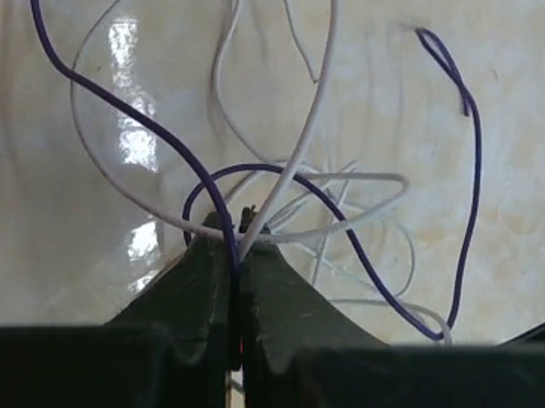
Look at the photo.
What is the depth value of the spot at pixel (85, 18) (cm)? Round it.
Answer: approximately 14 cm
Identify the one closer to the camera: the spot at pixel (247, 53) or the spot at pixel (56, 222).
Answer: the spot at pixel (56, 222)
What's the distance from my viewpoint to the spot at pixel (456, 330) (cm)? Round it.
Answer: approximately 26 cm
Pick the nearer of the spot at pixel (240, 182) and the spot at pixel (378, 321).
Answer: the spot at pixel (240, 182)
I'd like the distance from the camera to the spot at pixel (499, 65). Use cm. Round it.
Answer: approximately 24 cm
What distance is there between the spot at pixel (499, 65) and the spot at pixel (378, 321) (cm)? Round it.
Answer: approximately 12 cm
